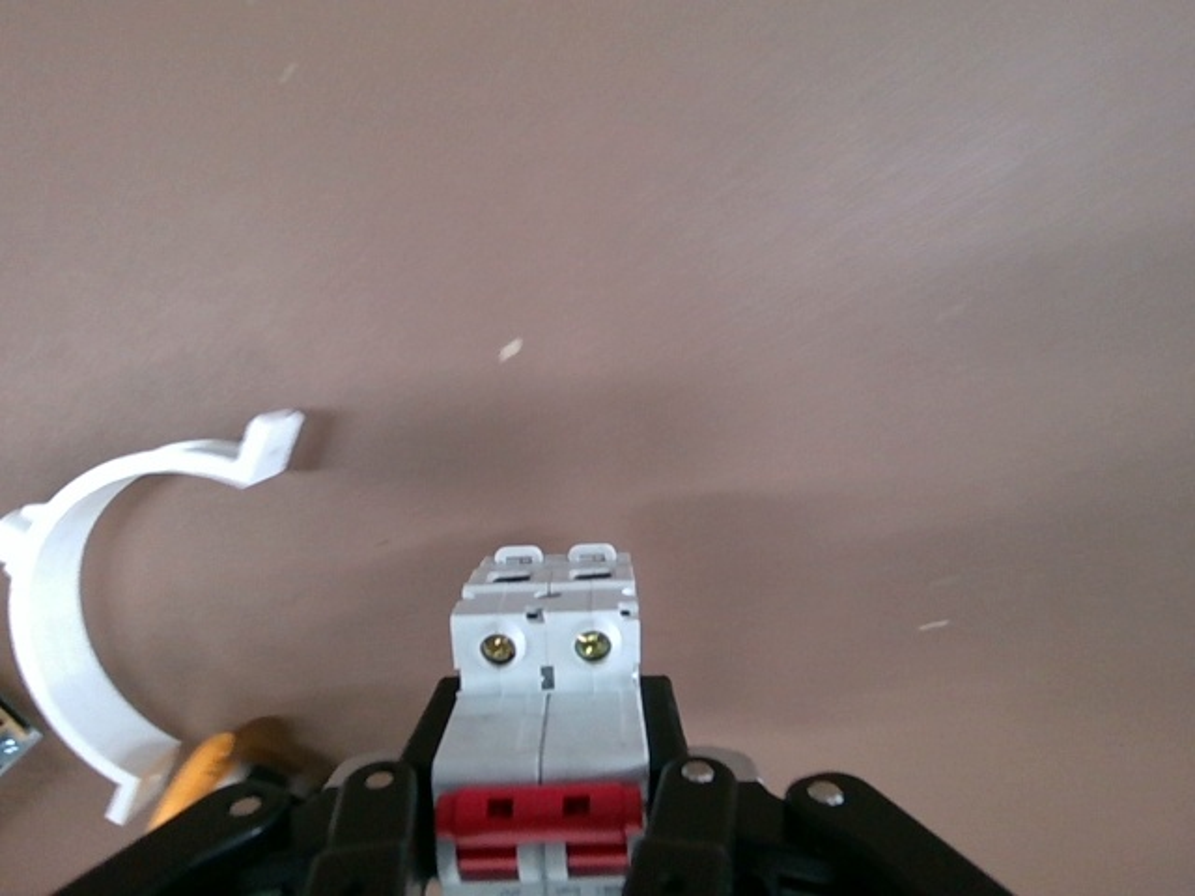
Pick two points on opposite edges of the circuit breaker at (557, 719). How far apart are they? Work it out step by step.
Real size ≈ 3.7 cm
Edge pixels: (449, 719), (645, 719)
Apparent size = 645 − 449 = 196 px
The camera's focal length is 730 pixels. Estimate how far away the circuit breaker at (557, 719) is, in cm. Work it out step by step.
Distance = focal length × real size ÷ apparent size = 730 × 3.7 ÷ 196 = 13.8 cm
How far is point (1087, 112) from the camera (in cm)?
19.7
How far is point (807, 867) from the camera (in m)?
0.102
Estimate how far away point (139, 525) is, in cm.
23.9
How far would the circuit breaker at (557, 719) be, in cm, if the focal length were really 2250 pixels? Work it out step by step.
Distance = focal length × real size ÷ apparent size = 2250 × 3.7 ÷ 196 = 42.5 cm
